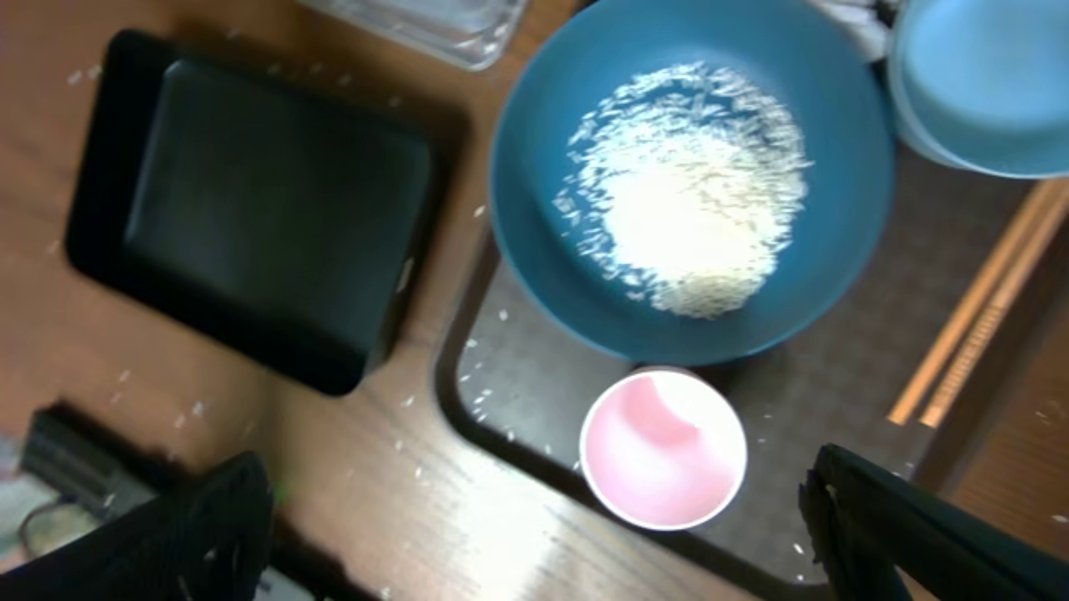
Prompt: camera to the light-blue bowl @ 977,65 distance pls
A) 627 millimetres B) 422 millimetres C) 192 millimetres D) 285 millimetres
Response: D) 285 millimetres

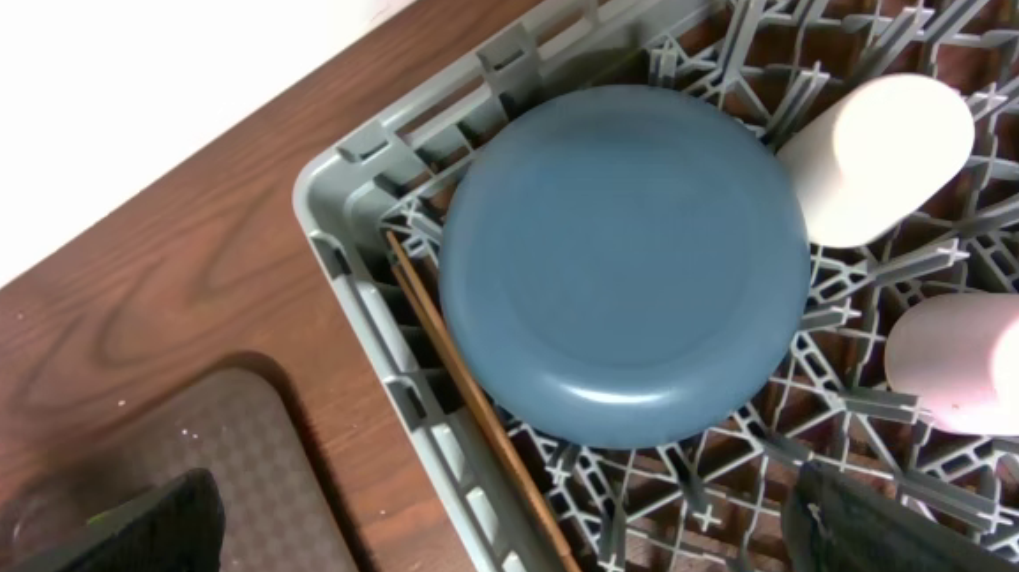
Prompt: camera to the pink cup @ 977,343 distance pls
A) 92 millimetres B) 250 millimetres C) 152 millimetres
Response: B) 250 millimetres

